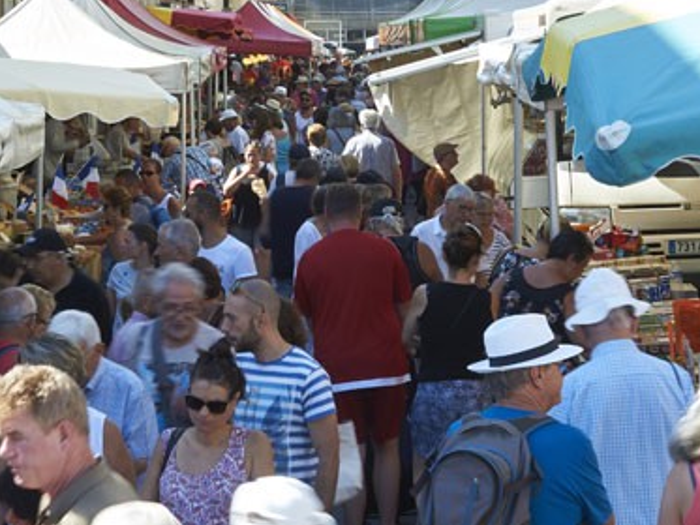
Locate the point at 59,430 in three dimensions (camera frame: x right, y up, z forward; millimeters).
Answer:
(-684, -395, 4315)

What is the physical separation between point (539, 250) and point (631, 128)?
2850mm

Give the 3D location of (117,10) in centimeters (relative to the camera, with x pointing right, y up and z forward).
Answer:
(-299, 325, 2350)

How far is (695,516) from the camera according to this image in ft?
15.7

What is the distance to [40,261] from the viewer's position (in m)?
8.79

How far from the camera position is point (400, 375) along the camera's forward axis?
28.2 ft

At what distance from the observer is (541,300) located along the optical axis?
782 centimetres

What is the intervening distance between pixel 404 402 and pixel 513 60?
3.32 metres

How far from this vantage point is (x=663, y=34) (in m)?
7.43

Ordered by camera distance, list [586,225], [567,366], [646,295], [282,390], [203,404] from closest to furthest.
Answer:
[203,404] < [282,390] < [567,366] < [646,295] < [586,225]

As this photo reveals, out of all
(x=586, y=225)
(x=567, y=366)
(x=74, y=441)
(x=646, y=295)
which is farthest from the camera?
(x=586, y=225)

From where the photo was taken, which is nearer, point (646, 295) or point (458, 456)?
point (458, 456)

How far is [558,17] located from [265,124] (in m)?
11.0

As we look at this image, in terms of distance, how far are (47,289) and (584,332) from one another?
147 inches

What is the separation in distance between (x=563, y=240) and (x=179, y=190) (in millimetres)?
11540

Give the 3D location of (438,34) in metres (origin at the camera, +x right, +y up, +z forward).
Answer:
(1.00, 2.59, 20.90)

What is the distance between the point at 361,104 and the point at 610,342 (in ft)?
108

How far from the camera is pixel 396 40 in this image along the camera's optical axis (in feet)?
93.9

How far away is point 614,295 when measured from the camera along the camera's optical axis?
5.73 m

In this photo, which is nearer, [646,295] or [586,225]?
[646,295]

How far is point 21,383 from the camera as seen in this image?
4310 millimetres

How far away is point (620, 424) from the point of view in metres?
5.65

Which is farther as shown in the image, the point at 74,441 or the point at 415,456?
the point at 415,456
